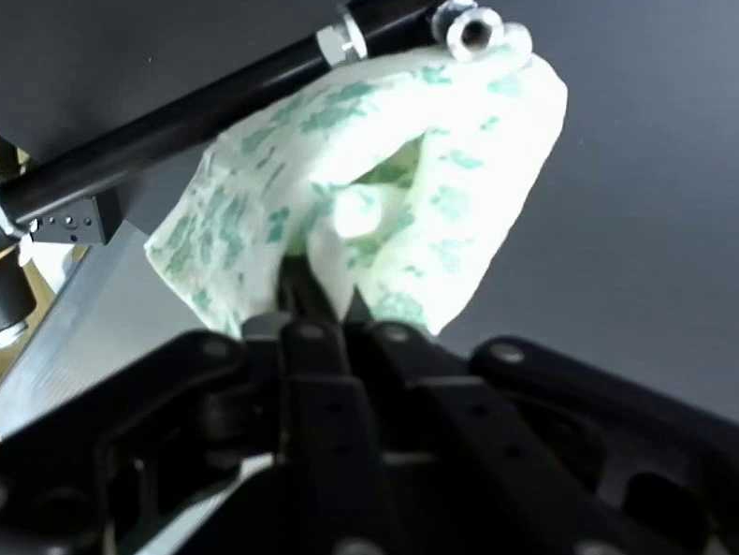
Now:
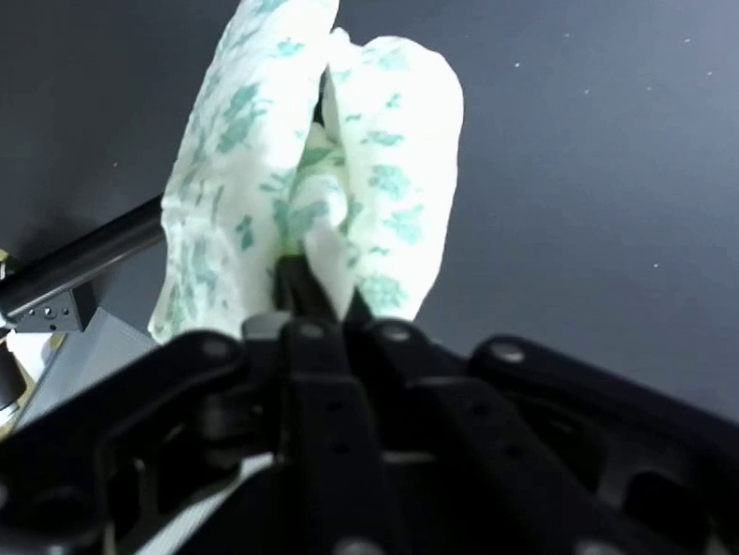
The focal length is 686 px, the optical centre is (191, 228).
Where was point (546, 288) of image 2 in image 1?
[634, 231]
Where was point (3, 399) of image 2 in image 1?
[9, 316]
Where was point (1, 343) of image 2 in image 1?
[9, 252]
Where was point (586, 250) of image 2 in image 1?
[689, 189]
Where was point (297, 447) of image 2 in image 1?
on the gripper
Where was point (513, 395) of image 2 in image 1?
on the gripper
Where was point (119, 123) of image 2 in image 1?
[157, 11]
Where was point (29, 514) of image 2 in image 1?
on the gripper
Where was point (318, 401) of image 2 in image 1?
on the gripper
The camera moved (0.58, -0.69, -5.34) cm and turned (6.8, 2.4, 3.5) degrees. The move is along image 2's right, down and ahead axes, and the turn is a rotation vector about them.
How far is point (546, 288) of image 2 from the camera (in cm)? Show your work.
Same point in image 1: (634, 231)
Lens distortion: small
Without the rotation = (634, 231) rotated by (-6.8, -2.4, -3.5) degrees = (598, 286)
Parallax in x = 598 - 546 = 52 px
Pixels from centre = 598 - 191 = 407 px
Depth = (focal length · move right - pixels from centre · move ahead) / parallax = (686 · 0.58 - 407 · (-5.34)) / 52 = (397.88 - (-2173.38)) / 52 = 2571.26 / 52 = 49.4 cm
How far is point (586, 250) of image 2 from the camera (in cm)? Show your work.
Same point in image 1: (689, 189)
Lens distortion: small
Without the rotation = (689, 189) rotated by (-6.8, -2.4, -3.5) degrees = (645, 242)
Parallax in x = 645 - 586 = 59 px
Pixels from centre = 645 - 191 = 454 px
Depth = (focal length · move right - pixels from centre · move ahead) / parallax = (686 · 0.58 - 454 · (-5.34)) / 59 = (397.88 - (-2424.36)) / 59 = 2822.24 / 59 = 47.8 cm
